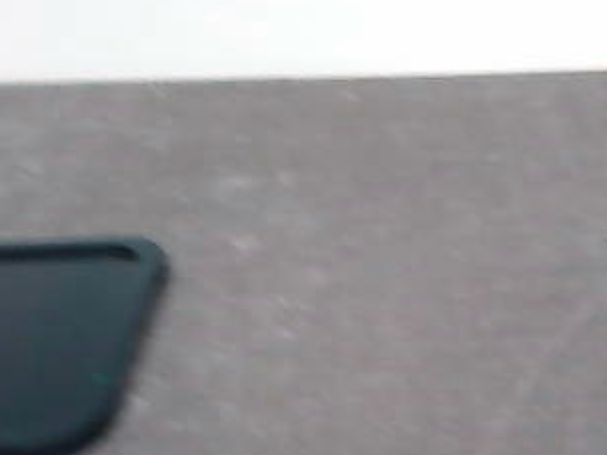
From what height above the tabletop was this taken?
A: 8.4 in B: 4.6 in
A: 8.4 in
